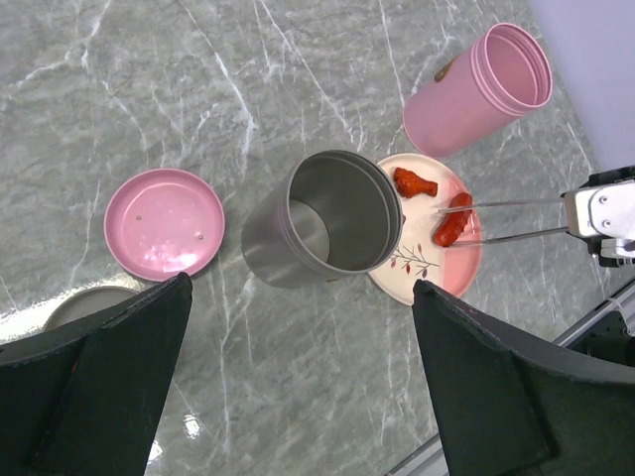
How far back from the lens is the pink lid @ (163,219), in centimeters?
roughly 39.5 centimeters
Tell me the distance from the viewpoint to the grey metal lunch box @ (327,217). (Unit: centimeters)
roughly 44.8 centimeters
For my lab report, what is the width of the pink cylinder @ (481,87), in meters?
roughly 0.101 meters
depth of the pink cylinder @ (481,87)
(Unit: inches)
roughly 17.0 inches
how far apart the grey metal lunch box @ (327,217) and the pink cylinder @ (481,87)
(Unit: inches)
roughly 8.9 inches
